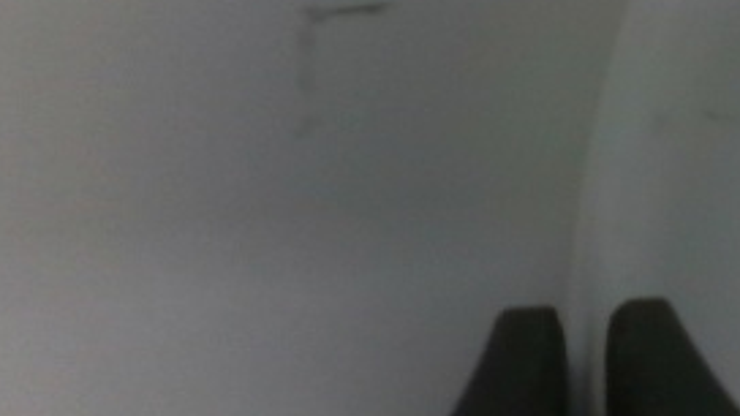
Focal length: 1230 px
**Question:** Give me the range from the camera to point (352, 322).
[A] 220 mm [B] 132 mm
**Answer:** B

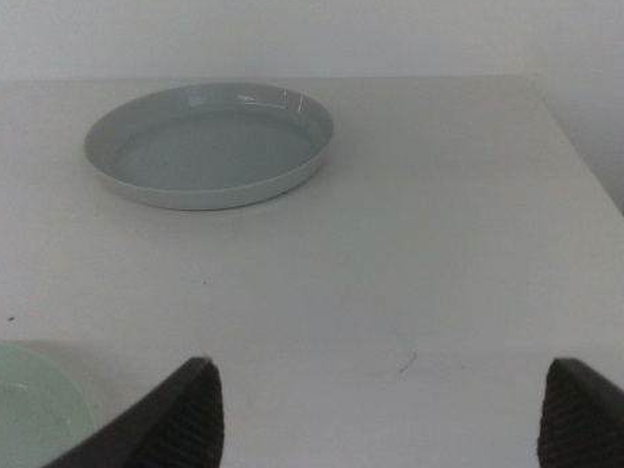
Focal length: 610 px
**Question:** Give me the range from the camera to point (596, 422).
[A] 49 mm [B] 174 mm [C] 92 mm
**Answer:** C

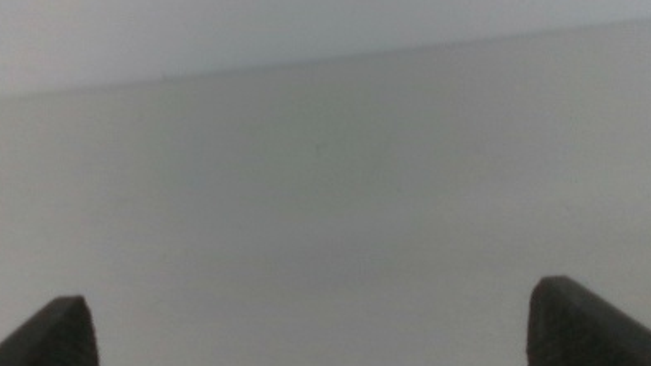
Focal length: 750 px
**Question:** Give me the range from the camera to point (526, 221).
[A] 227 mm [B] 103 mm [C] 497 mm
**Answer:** C

